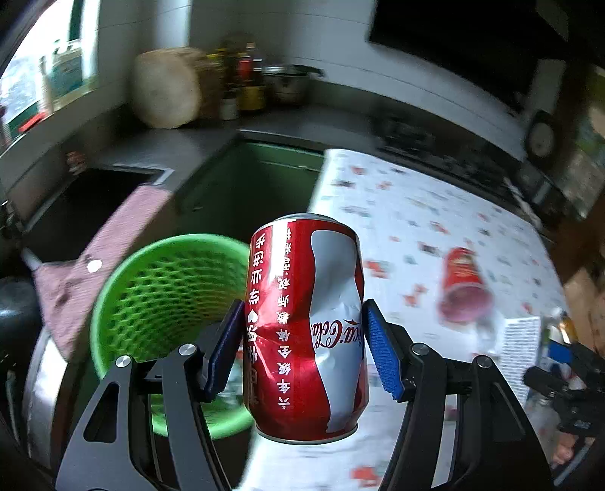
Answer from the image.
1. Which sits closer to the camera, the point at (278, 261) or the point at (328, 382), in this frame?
the point at (328, 382)
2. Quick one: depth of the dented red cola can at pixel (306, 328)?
about 9.1 centimetres
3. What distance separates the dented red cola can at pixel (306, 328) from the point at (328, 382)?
about 2.5 centimetres
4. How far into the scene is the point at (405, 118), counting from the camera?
about 90.0 centimetres
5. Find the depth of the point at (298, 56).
about 84.6 centimetres
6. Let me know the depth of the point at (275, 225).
about 11.4 centimetres
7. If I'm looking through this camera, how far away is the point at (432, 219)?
about 44.6 centimetres
